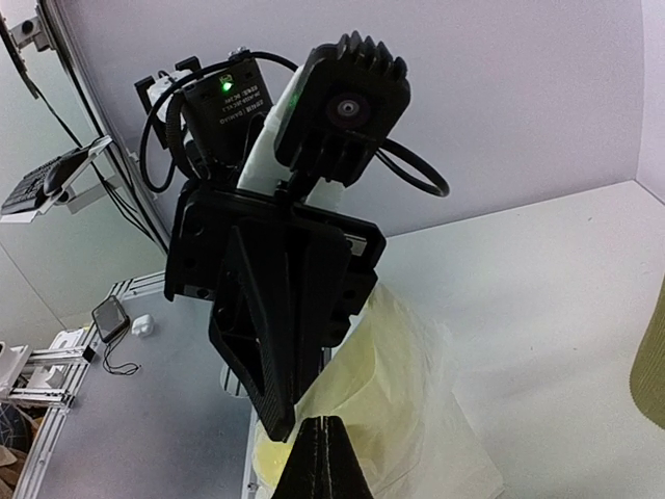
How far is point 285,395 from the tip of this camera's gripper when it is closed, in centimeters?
1.8

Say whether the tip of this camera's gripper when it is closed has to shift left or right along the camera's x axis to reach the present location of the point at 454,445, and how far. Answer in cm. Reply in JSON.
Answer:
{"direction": "right", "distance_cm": 14.4}

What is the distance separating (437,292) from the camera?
0.537 m

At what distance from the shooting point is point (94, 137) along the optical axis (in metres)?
0.598

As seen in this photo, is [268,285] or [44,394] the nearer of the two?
[268,285]

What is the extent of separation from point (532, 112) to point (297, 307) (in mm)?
638

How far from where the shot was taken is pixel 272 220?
5.63 inches

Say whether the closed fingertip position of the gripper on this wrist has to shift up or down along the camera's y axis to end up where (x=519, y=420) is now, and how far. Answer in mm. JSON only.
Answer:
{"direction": "down", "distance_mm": 142}

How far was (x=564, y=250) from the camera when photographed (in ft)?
1.684

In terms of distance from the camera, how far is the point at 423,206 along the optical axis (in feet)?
2.204

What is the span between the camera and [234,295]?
5.99 inches

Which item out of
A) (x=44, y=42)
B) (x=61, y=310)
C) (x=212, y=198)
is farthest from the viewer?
(x=61, y=310)

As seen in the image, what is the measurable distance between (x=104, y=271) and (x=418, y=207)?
1190 millimetres

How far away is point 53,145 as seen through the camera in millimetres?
904

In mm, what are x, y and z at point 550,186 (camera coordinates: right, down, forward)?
(471, -133, 639)

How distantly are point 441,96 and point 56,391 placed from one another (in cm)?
91.8

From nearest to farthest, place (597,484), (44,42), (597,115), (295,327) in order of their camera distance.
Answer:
(295,327), (597,484), (44,42), (597,115)

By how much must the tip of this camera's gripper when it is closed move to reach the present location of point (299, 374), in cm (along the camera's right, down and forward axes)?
(-0.8, -1.2, 1.7)

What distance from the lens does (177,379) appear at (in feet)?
1.748

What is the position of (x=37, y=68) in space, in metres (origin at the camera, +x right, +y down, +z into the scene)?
(-0.606, -0.384, 0.515)

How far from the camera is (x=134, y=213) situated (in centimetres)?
65.7

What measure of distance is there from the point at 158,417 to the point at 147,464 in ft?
0.272

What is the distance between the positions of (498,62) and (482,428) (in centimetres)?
55.6

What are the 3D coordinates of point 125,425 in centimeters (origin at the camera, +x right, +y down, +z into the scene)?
(-32.6, 28.6, 47.3)

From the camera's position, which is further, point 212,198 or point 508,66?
point 508,66

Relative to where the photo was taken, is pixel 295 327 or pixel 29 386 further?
pixel 29 386

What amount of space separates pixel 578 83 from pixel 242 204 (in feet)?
2.269
